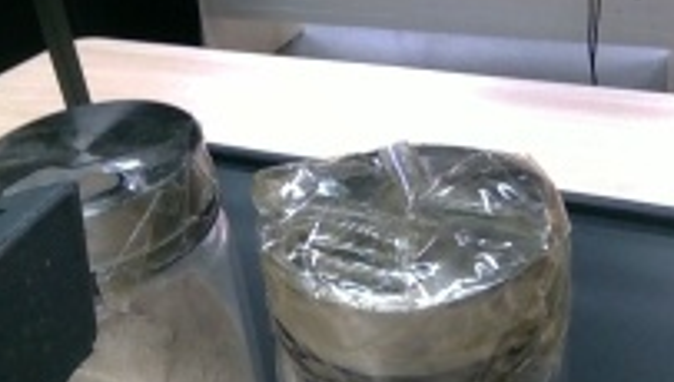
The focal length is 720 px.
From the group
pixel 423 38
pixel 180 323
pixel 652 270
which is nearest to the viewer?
pixel 180 323

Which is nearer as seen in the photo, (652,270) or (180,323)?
(180,323)

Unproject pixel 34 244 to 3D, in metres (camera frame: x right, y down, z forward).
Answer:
(-0.034, 0.006, 0.084)

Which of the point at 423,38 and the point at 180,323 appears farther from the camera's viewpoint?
the point at 423,38

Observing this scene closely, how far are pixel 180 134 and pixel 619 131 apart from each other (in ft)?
1.049

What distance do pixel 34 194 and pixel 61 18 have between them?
0.415 meters

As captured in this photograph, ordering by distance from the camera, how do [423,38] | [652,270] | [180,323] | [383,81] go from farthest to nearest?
[423,38] > [383,81] > [652,270] > [180,323]

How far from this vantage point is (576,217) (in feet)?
1.167

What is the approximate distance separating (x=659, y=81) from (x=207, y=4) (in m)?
1.172

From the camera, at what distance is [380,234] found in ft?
0.511

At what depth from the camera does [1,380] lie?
77 mm

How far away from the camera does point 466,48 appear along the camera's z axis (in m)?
1.690

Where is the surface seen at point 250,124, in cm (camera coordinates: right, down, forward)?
(-5.8, -4.5, 49.2)

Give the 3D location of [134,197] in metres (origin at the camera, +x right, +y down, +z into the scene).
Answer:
(-0.052, 0.002, 0.191)

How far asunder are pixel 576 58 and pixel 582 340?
143.1cm

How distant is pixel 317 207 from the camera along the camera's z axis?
166mm

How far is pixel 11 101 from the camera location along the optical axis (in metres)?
0.588

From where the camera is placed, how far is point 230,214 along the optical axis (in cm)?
38.1

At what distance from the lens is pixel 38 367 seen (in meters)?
0.085

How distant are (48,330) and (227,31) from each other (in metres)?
1.945

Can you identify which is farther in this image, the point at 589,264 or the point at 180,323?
the point at 589,264

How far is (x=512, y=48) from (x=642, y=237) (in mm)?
1398

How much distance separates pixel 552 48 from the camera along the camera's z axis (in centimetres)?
164.2
